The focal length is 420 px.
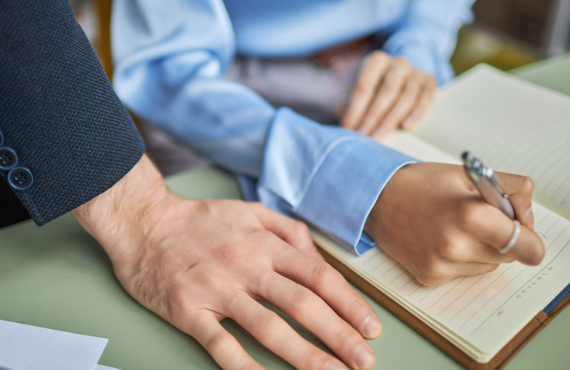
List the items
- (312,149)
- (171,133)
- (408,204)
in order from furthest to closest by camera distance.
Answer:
(171,133)
(312,149)
(408,204)

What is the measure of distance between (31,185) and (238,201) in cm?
21

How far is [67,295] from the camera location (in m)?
0.42

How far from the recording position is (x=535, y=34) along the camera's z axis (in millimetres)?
2060

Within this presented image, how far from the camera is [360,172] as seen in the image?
0.47 m

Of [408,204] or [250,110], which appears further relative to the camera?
[250,110]

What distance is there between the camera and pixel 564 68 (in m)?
0.80

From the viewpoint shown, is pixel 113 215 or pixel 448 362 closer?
pixel 448 362

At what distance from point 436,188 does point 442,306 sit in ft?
0.36

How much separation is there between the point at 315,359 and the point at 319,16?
69cm

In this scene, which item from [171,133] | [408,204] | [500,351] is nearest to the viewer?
[500,351]

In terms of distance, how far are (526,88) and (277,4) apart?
47cm

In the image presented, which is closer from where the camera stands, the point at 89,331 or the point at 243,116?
the point at 89,331

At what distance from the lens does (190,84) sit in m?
0.65

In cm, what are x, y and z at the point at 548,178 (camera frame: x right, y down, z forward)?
(30, -1, 48)

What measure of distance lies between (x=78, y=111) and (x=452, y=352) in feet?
1.29

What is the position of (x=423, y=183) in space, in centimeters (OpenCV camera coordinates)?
(14, 0, 42)

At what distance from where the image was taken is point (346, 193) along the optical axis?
47cm

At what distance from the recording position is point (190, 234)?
44 centimetres

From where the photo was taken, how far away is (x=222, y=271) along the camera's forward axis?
406mm

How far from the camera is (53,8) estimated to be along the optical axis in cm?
37

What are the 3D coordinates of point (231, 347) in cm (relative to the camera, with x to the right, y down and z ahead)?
(-4, 14, 35)

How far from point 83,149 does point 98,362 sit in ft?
0.62
